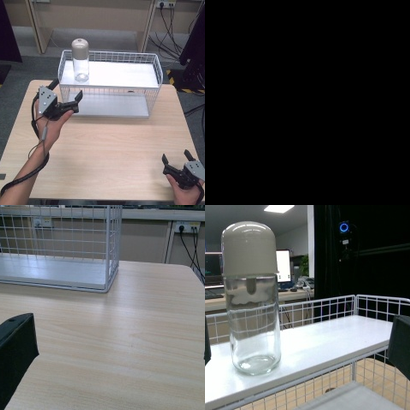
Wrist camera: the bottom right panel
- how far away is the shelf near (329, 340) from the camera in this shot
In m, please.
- 0.306 m.
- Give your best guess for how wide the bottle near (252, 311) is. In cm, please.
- 5.6 cm.
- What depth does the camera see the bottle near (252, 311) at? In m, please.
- 0.192 m.
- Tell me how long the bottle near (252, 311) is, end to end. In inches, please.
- 6.4 in.
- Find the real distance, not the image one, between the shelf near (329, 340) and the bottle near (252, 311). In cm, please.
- 16.4 cm.
